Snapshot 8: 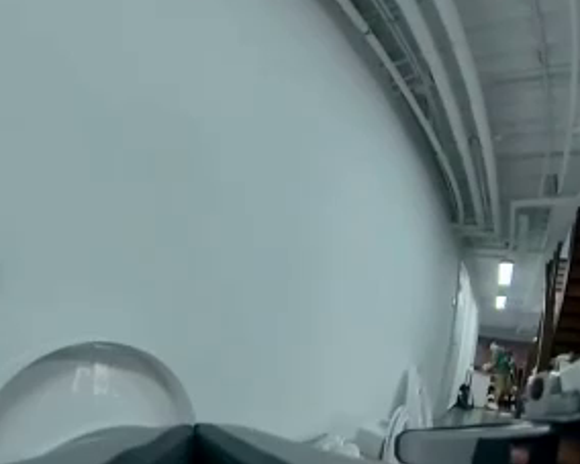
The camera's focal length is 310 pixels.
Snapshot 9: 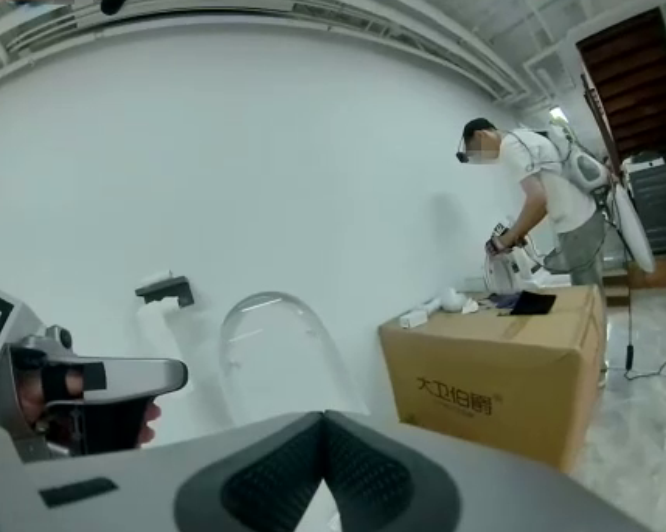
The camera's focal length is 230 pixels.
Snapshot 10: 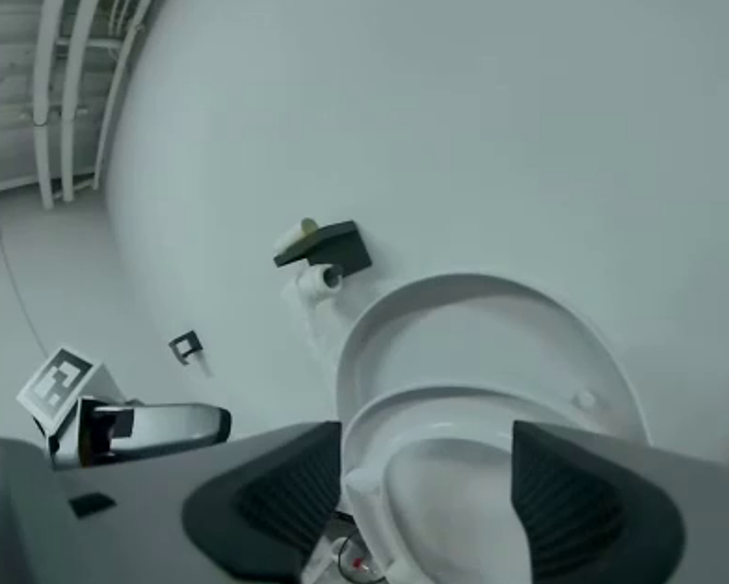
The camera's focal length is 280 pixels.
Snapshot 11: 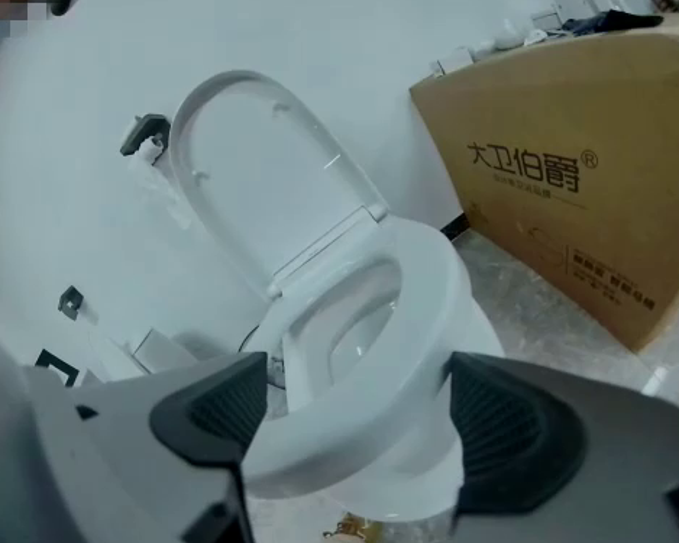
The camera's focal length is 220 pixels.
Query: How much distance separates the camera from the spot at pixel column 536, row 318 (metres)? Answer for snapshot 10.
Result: 0.235
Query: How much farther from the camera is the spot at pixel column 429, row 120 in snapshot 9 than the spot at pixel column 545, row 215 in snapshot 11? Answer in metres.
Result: 1.211
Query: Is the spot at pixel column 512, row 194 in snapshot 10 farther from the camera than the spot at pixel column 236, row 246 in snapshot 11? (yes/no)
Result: No
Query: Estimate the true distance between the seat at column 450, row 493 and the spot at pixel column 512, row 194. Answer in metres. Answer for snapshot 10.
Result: 0.438
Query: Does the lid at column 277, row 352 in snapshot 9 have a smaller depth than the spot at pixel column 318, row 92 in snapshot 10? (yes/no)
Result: No
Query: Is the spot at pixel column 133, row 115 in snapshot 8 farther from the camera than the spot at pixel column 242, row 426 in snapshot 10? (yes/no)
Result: No
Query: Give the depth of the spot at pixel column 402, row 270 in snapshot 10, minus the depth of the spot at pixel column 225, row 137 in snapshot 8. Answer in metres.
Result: -0.262
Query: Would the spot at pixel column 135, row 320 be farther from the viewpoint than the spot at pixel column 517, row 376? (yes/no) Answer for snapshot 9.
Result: Yes
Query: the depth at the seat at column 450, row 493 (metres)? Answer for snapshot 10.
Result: 0.316
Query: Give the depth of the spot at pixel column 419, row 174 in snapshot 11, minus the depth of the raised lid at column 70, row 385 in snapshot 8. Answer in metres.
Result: 0.474
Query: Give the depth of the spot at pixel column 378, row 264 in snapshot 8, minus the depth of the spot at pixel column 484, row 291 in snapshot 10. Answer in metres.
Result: 1.301
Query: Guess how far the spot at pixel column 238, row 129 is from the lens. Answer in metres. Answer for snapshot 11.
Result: 0.433
